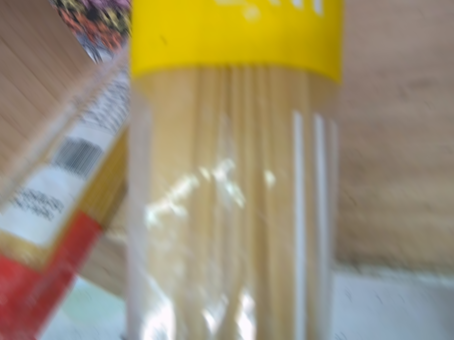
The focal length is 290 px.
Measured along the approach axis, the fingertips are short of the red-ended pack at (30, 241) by 4.9 centimetres.
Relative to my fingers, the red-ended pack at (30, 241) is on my left.
